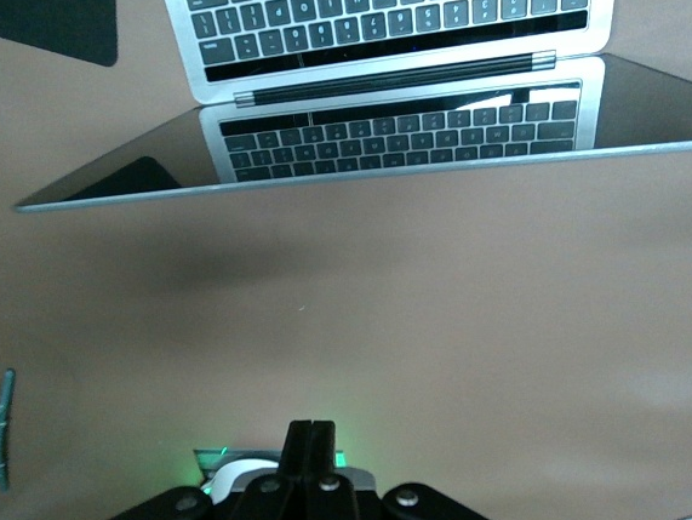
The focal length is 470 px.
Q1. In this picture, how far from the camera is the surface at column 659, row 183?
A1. Approx. 36 centimetres.

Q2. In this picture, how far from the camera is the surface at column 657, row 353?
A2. Approx. 44 centimetres.

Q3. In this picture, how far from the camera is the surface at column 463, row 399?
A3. Approx. 50 centimetres.

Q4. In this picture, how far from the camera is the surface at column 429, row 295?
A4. Approx. 44 centimetres.

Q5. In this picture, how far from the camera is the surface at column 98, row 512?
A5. Approx. 71 centimetres.

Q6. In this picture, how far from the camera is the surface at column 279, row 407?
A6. Approx. 54 centimetres.

